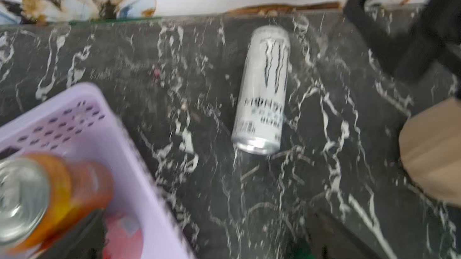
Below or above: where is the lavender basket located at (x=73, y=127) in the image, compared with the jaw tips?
Above
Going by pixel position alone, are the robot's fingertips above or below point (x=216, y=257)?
Above
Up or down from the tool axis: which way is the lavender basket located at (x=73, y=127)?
Down
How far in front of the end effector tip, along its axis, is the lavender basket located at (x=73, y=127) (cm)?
13.6 centimetres
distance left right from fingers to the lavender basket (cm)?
Left by 15.3 centimetres
